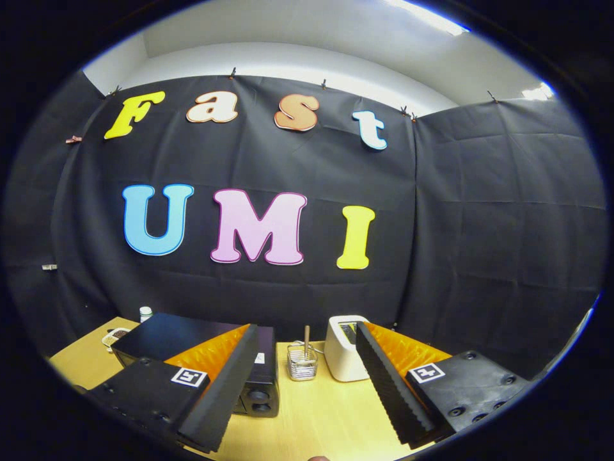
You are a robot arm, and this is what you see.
Determine whether the spot at x=186, y=255 or the spot at x=404, y=349 is closer to the camera.

The spot at x=404, y=349 is closest.

How much more distant from the viewpoint is the spot at x=400, y=312 than the spot at x=414, y=347?

Around 918 mm deeper.

How far back from the lens is the spot at x=408, y=169?

I'd estimate 1050 mm.

Estimate how far the spot at x=186, y=255 lies from the spot at x=408, y=169 in the physical scene.

They're about 1217 mm apart.

is the spot at x=469, y=305 further away than 300 mm from cam
(yes/no)

Yes.

distance from camera to the spot at x=401, y=242?

1016 mm.

